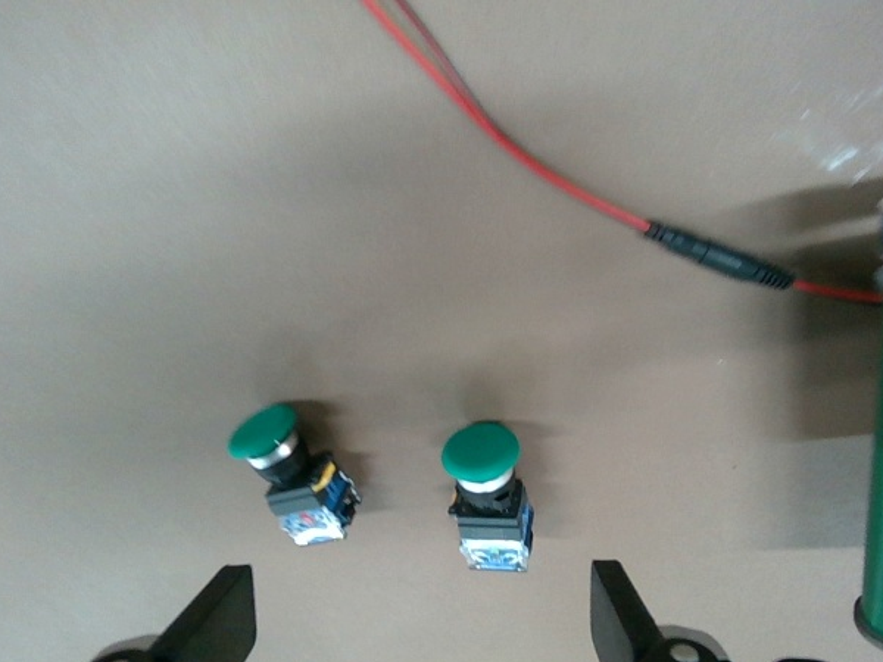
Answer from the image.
### gap between jaw tips and the green-capped button seen at (479,452)? In millimeters, please. No need to be exact.
112 millimetres.

